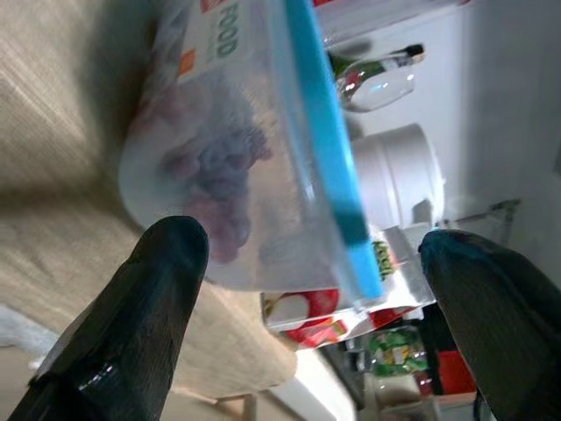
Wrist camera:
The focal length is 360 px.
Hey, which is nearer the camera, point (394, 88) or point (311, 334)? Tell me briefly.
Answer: Point (311, 334), by the look of it.
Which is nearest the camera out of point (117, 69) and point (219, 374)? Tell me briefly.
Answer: I'd say point (117, 69).
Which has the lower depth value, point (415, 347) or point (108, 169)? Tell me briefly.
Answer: That's point (108, 169).
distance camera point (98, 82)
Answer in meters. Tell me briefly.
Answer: Depth: 0.127 m.
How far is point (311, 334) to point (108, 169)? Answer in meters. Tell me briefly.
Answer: Straight line: 0.178 m.
